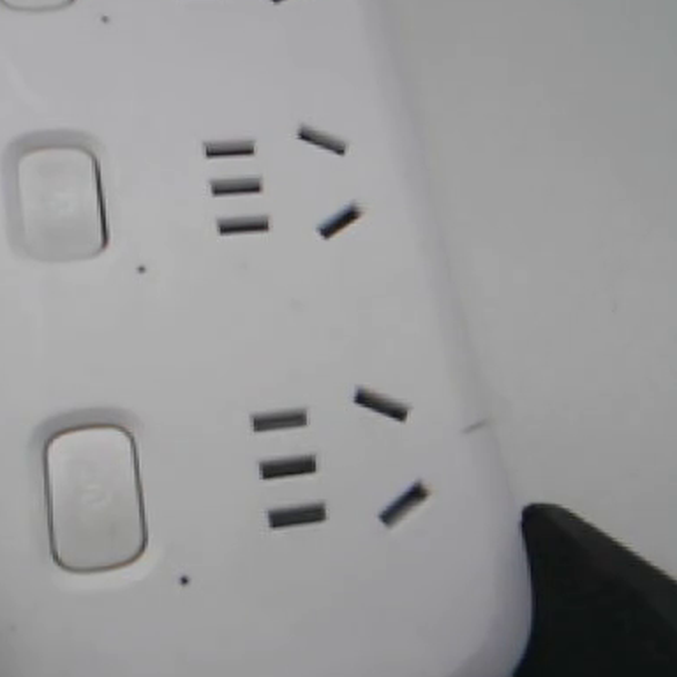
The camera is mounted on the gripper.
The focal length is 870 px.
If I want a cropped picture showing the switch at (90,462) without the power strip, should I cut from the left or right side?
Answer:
right
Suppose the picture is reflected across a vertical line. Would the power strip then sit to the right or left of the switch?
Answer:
left
